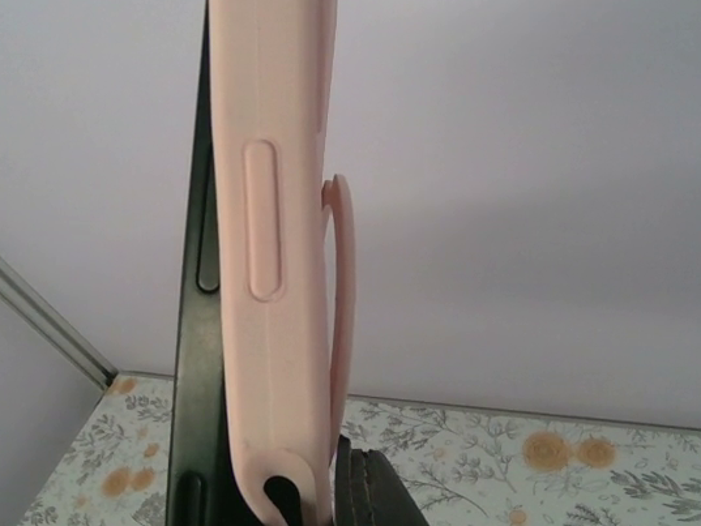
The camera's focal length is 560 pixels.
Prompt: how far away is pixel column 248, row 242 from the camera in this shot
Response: 2.5 in.

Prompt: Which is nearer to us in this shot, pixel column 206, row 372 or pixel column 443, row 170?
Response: Pixel column 206, row 372.

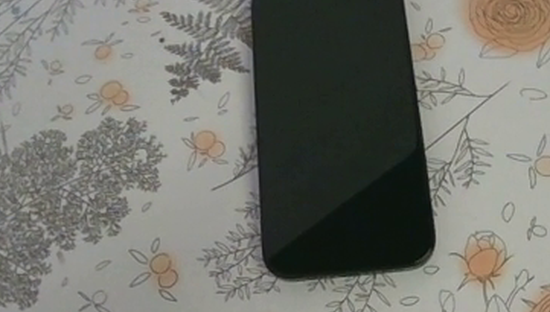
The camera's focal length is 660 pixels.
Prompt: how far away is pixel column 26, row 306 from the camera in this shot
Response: 11.5 in.

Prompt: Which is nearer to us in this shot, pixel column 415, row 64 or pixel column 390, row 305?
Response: Pixel column 390, row 305.

